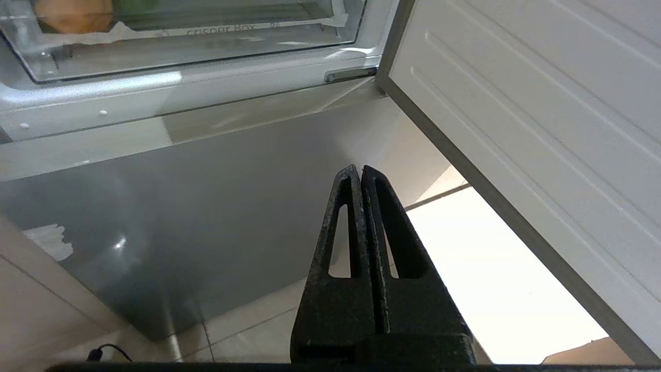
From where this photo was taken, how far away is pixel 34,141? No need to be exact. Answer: 37 cm.
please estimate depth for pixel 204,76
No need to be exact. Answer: 41 cm.
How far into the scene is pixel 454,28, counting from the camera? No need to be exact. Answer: 36 cm.
